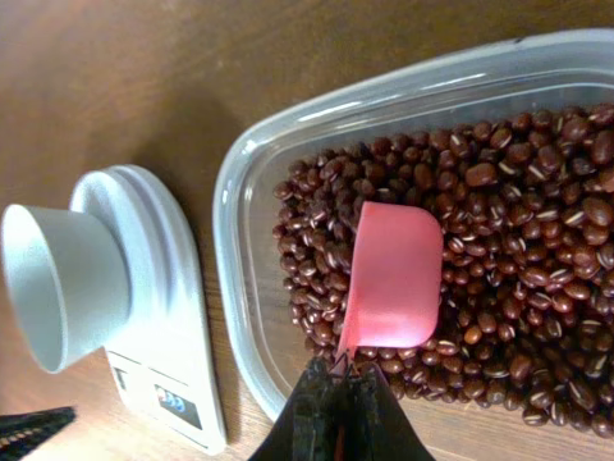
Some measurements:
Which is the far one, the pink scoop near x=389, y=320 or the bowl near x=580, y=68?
the pink scoop
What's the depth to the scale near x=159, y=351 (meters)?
roughly 0.317 meters
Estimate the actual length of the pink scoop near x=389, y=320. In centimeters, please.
roughly 4.1 centimeters
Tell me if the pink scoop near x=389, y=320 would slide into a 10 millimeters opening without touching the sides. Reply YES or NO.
NO
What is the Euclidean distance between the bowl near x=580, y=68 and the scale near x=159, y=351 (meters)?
roughly 0.328 meters
